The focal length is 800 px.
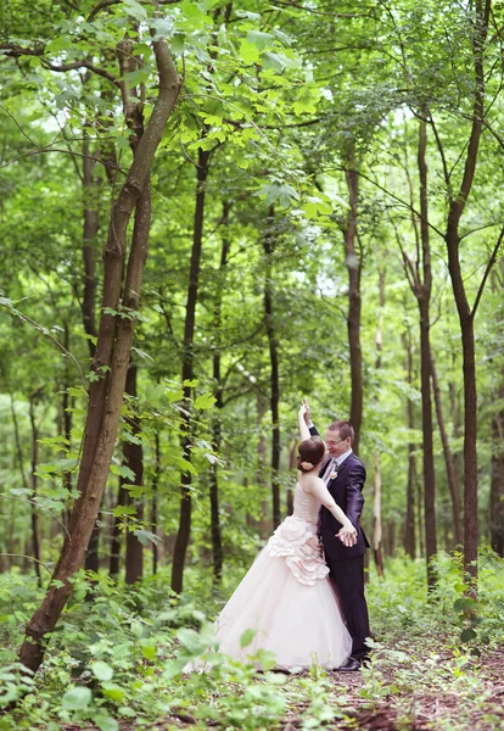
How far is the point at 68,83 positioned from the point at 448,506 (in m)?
27.8

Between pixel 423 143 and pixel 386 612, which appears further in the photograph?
pixel 423 143

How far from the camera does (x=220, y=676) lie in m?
3.94

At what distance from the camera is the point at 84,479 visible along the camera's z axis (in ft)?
16.6

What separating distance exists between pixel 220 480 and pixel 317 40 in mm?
10382

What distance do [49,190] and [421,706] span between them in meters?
15.1

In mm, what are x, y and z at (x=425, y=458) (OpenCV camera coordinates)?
(2672, 1434, 12375)

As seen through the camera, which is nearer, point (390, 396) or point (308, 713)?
point (308, 713)

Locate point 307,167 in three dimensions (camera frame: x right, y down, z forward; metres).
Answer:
(0.62, -2.21, 8.97)

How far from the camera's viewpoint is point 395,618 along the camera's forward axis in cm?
960

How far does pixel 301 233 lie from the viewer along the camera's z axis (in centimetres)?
507

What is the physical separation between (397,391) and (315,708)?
16473 millimetres

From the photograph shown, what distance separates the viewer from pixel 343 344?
15.8m

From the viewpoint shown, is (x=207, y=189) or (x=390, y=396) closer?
(x=207, y=189)

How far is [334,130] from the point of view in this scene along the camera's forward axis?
8719mm

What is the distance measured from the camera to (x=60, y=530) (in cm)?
3669

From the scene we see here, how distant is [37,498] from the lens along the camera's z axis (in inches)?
194

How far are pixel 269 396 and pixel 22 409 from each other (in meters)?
13.9

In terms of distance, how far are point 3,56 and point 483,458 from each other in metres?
22.9

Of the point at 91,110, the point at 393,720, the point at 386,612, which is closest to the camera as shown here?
the point at 393,720

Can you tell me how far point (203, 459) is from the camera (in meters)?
13.9

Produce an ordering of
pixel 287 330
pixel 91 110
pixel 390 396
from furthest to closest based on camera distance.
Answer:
pixel 390 396 > pixel 287 330 > pixel 91 110

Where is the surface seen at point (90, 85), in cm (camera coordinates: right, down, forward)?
(-208, -360, 1036)
